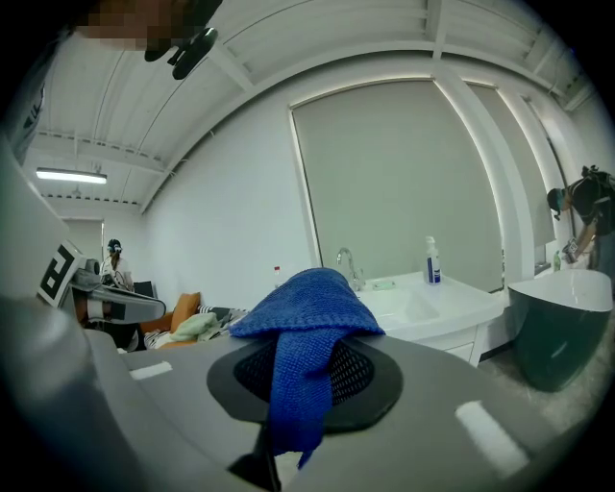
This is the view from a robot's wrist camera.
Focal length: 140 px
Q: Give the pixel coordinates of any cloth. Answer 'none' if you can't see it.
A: (x=301, y=336)
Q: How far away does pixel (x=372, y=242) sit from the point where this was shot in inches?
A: 38.0 inches
